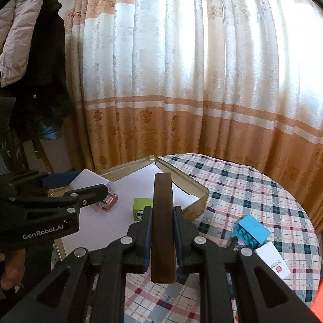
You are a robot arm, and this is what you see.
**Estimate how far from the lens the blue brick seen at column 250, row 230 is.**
Somewhere near 0.212 m.

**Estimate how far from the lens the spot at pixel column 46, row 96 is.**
Somewhere near 0.565 m.

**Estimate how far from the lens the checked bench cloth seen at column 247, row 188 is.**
Somewhere near 0.356 m.

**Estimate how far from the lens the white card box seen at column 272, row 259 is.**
Somewhere near 0.156 m.

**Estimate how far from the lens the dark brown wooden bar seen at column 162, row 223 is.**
Somewhere near 0.106 m.

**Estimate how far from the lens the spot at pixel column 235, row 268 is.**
Somewhere near 0.058 m.

